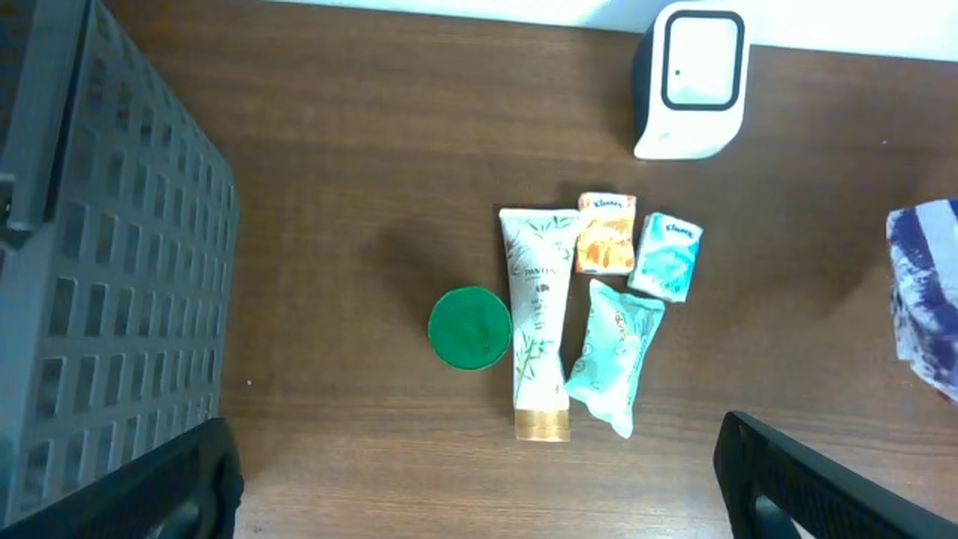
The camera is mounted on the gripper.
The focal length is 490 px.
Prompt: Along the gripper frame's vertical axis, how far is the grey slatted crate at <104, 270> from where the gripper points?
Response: down by 39 millimeters

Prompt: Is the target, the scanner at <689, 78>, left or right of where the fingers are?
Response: right

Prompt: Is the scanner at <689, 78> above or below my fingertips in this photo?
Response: above

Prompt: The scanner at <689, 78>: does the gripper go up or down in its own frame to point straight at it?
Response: up

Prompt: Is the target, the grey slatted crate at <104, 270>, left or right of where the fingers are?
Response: left

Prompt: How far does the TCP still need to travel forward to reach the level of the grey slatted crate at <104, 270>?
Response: 157 millimeters

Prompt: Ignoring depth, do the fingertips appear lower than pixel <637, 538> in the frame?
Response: no

